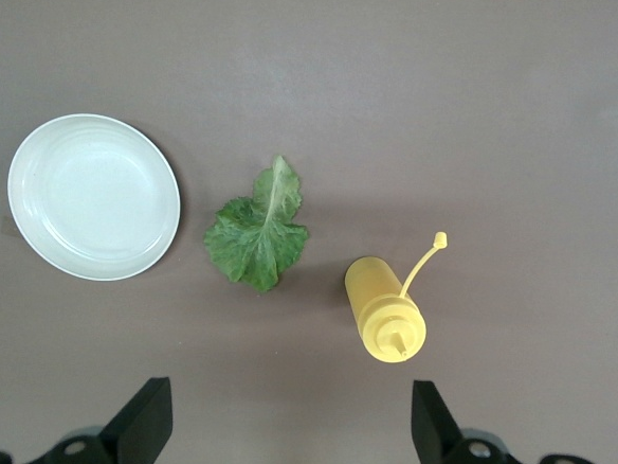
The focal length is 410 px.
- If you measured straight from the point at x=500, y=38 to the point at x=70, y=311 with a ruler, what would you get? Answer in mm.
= 645
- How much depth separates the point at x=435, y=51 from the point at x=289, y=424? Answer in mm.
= 108
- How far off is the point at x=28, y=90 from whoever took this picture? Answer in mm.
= 490
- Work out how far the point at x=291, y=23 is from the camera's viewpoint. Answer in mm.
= 478
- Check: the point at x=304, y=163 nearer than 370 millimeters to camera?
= No.
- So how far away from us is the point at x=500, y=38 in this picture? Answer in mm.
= 483
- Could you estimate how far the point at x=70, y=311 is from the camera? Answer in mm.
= 549
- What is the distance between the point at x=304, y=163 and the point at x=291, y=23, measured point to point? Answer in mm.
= 161
